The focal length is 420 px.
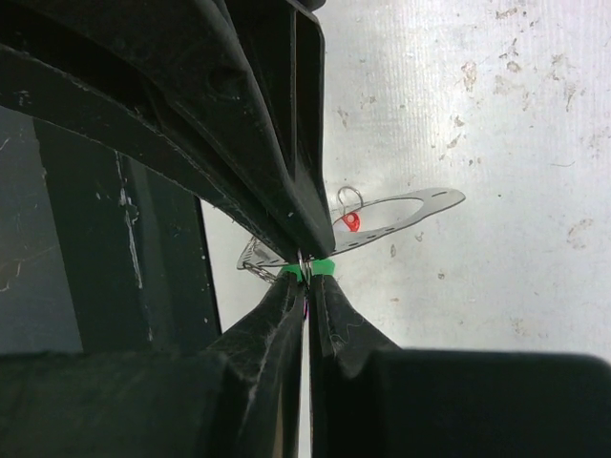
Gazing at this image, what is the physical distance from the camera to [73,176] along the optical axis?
1.192ft

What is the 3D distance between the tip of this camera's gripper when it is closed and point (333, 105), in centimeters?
21.3

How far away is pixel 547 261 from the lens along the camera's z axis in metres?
0.327

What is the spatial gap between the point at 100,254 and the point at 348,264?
0.726ft

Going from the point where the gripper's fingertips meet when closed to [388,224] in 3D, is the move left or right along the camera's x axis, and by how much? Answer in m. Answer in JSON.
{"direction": "right", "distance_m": 0.067}

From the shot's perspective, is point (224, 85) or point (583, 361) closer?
point (583, 361)

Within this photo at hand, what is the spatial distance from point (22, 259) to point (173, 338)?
0.519ft

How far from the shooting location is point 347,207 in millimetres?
339

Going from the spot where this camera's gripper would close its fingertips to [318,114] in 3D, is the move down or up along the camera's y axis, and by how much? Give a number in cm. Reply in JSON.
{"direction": "up", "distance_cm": 5.7}

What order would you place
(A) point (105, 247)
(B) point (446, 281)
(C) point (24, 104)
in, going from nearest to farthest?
(C) point (24, 104), (B) point (446, 281), (A) point (105, 247)

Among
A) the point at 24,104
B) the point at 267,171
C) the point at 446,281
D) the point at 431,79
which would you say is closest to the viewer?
the point at 24,104

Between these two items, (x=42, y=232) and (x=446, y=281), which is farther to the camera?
(x=42, y=232)

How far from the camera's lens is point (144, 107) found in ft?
0.309

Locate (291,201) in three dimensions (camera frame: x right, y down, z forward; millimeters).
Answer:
(-4, -8, 121)

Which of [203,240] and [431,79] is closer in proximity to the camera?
[431,79]

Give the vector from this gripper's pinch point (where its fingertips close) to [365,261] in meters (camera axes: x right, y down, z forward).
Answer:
(0.050, 0.009, 0.196)

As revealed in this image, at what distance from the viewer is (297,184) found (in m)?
0.125

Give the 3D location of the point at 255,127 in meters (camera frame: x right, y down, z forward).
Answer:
(-0.012, -0.024, 0.099)

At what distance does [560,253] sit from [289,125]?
29.5cm

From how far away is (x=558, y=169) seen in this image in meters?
0.314

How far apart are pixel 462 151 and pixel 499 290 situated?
0.387ft

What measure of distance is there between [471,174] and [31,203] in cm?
37.9

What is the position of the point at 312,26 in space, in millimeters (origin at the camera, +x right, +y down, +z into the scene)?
(2, -66, 134)

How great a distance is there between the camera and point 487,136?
12.45 inches

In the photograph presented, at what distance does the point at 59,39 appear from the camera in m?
0.077

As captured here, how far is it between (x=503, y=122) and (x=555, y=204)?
77mm

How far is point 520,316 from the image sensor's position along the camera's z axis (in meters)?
0.337
